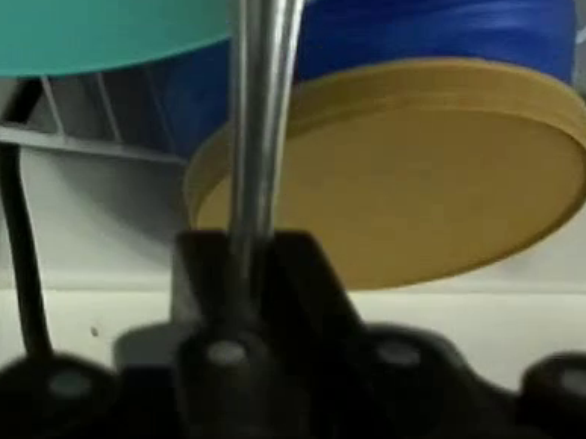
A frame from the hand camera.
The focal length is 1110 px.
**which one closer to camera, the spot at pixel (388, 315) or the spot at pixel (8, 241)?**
the spot at pixel (8, 241)

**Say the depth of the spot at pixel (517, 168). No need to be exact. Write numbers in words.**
seventeen inches

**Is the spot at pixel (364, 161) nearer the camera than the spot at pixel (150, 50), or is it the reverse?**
the spot at pixel (150, 50)

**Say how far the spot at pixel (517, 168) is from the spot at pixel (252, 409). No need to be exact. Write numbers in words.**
thirteen inches

